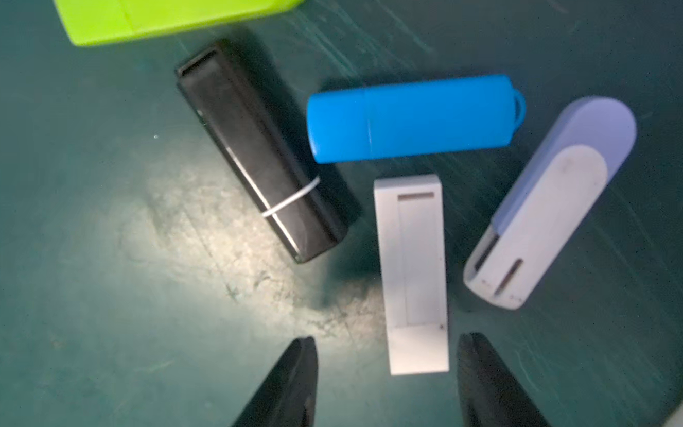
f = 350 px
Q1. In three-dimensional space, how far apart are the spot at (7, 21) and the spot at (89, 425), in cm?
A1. 12.1 centimeters

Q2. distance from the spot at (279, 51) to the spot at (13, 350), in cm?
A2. 12.5 centimeters

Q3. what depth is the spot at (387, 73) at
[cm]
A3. 9.0 centimeters

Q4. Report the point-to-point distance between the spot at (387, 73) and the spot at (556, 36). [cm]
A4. 4.6 centimeters

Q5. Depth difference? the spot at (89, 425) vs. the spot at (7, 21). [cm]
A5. 4.3 centimeters

